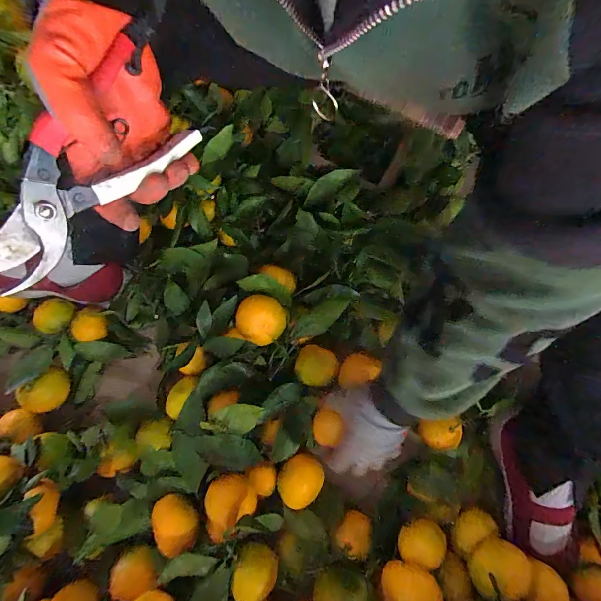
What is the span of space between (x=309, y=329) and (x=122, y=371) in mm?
305

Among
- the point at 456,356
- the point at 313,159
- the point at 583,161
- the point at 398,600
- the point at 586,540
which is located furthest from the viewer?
the point at 313,159

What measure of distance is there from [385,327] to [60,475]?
0.492m

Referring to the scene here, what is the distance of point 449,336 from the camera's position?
0.986ft

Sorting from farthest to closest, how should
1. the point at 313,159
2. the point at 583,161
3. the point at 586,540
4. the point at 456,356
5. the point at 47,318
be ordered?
the point at 313,159
the point at 47,318
the point at 586,540
the point at 456,356
the point at 583,161

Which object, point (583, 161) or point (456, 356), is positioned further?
point (456, 356)

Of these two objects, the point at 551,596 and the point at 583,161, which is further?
the point at 551,596

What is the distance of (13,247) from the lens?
22.8 cm

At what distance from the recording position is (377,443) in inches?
15.77

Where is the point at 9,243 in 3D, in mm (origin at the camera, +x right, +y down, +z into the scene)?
(-186, -36, 226)

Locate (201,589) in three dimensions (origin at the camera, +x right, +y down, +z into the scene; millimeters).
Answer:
(-115, 336, 410)

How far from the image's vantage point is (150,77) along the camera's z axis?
0.256m

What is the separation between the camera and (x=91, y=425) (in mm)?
513

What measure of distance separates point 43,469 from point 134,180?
42.7cm

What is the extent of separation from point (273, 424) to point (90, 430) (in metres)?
0.269

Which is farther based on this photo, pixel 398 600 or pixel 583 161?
pixel 398 600

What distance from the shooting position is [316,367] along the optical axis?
0.496m

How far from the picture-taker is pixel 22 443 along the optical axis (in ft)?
1.594

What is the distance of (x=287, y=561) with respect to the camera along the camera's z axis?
0.449 meters

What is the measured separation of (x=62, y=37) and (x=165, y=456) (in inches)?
17.64

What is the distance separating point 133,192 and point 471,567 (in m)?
0.544

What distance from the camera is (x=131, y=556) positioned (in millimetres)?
449

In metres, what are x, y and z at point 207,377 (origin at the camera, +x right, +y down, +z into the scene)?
(-0.129, 0.107, 0.488)
